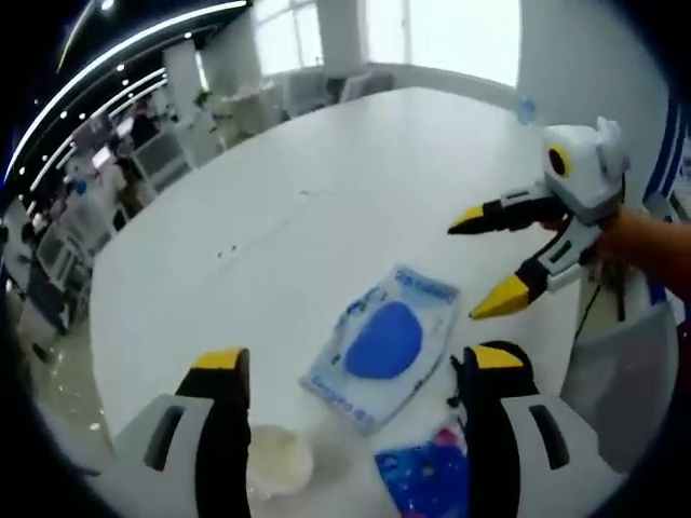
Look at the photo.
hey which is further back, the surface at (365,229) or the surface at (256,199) the surface at (256,199)
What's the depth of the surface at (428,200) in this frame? 449 mm
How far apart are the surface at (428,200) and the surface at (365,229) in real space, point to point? 156 mm
